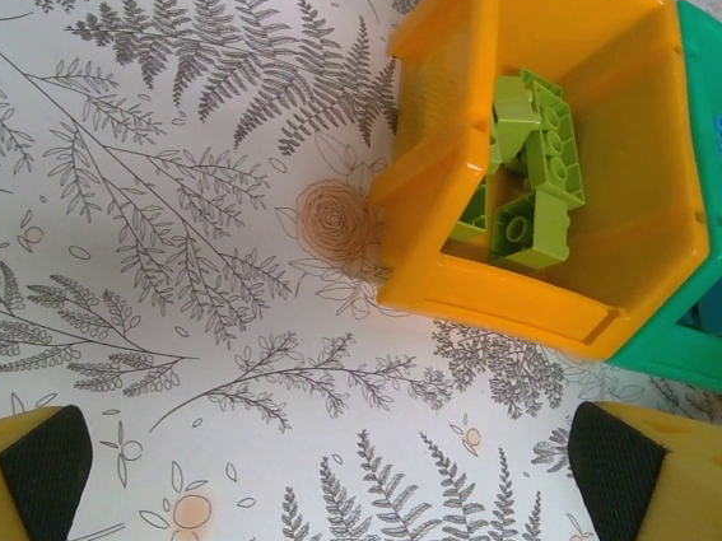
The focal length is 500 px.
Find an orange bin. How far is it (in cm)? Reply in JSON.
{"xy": [545, 7], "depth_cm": 25.4}
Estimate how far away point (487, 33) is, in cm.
18.4
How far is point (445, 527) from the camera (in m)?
0.21
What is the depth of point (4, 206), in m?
0.18
